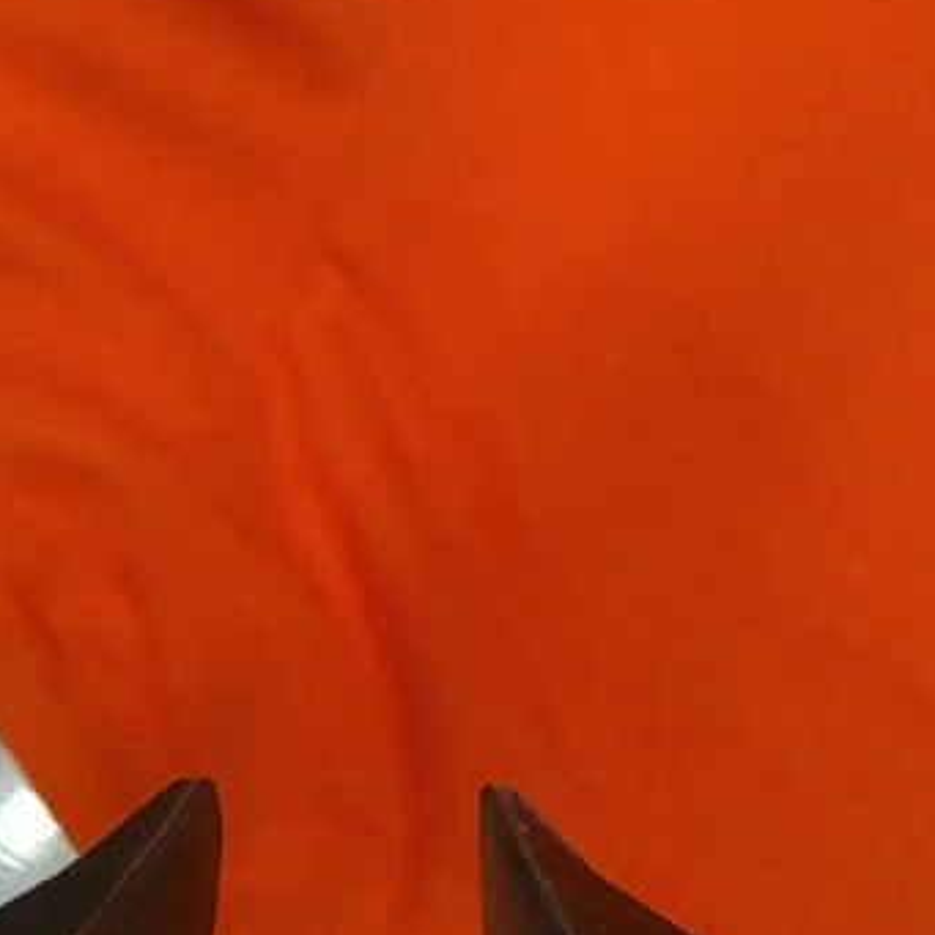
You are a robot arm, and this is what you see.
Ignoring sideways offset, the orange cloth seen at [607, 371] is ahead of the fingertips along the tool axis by 13.3 cm.
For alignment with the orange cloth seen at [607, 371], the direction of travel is right.
